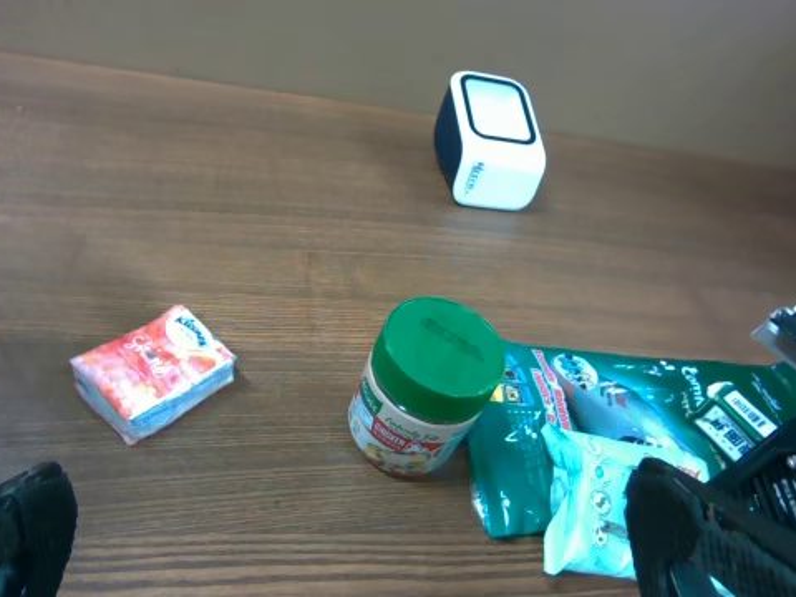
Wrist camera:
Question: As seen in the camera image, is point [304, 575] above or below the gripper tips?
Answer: below

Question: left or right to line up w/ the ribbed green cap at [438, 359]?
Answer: right

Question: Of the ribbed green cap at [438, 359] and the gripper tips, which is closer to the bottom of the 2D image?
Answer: the gripper tips

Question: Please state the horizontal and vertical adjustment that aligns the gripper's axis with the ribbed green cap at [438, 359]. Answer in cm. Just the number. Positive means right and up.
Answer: [4.3, -7.1]

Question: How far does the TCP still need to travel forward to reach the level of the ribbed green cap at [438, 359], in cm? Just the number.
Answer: 15.6

